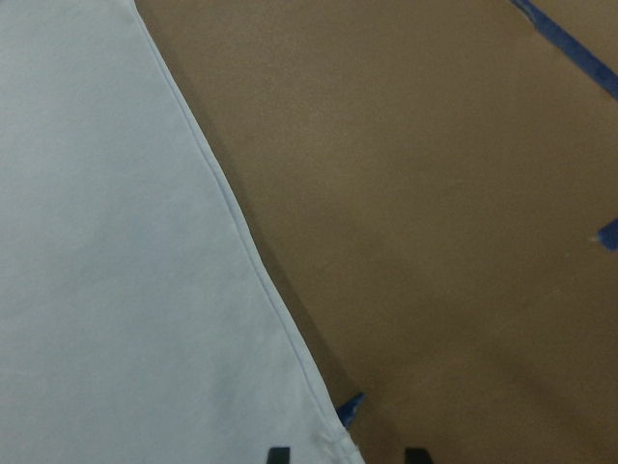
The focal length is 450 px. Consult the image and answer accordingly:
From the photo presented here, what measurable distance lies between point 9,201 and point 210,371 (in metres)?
0.149

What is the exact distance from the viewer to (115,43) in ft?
0.881

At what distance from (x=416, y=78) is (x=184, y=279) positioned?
0.152 metres

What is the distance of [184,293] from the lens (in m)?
0.204

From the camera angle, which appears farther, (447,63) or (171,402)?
(447,63)

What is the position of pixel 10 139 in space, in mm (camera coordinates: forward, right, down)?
(254, -171, -52)

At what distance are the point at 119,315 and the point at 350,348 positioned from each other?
0.350 ft

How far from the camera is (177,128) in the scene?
239mm

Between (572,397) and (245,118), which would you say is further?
(245,118)

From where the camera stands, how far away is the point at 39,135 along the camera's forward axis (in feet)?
0.824

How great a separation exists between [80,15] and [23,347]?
20.5 centimetres

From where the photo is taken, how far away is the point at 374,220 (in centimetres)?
20.5

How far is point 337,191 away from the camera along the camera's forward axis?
21.3 centimetres

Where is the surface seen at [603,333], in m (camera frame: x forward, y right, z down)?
(0.174, 0.115, 0.040)

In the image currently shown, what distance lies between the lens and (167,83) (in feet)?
0.824

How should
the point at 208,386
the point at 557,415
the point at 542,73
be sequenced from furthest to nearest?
the point at 542,73 → the point at 208,386 → the point at 557,415

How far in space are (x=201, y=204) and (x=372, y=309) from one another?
0.319 feet

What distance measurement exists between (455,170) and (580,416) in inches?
4.36

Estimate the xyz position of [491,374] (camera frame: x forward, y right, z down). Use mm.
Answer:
(175, 71, 56)

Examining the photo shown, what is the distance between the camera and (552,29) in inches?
8.90

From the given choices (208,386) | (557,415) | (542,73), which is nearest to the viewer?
(557,415)

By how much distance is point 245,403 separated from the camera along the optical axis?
183 millimetres
